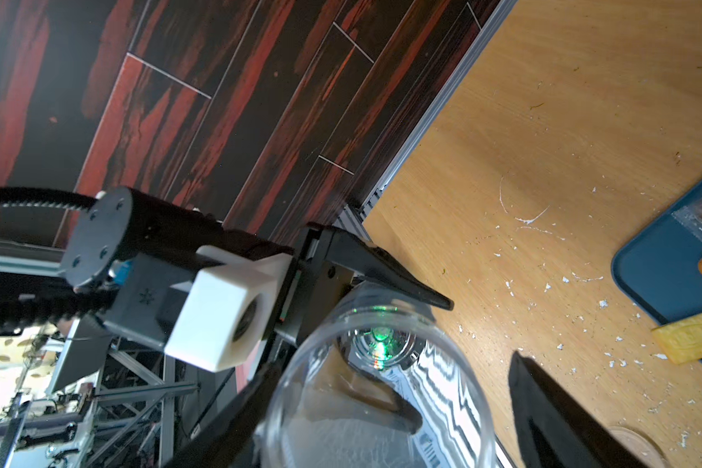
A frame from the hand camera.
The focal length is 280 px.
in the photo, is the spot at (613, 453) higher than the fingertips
No.
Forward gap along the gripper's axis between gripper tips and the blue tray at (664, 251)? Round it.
Around 23 centimeters.
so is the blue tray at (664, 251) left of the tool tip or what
No.
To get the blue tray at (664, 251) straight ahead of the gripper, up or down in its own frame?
Down.
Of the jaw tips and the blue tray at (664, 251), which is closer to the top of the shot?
The blue tray at (664, 251).
